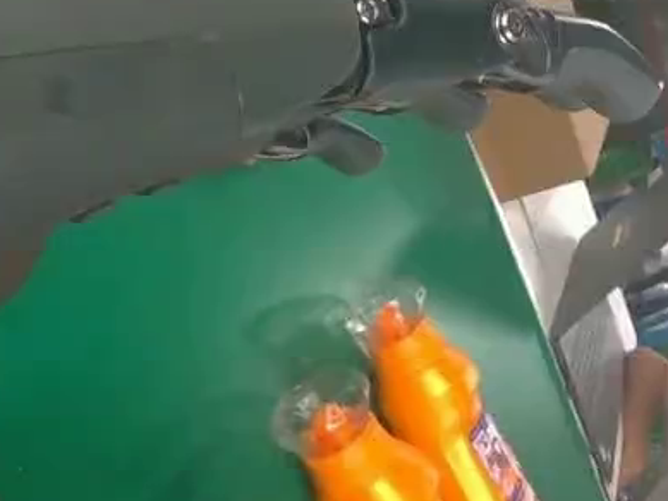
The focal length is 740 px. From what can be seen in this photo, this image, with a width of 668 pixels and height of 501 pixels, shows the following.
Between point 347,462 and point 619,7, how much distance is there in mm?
1449

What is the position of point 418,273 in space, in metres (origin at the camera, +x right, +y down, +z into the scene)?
(0.074, 0.020, 0.642)

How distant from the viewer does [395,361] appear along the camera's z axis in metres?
0.49

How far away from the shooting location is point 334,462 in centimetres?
41.5

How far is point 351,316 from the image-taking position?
0.52 meters

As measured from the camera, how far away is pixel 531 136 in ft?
2.66

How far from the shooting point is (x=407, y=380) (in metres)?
0.49

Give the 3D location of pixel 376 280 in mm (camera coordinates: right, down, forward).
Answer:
(35, 24, 586)

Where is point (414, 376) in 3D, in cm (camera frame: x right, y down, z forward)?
(5.4, 8.4, 48.7)

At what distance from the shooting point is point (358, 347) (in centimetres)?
52.0

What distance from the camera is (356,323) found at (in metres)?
0.51

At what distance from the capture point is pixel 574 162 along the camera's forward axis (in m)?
0.80

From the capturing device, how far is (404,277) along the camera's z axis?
0.62 m
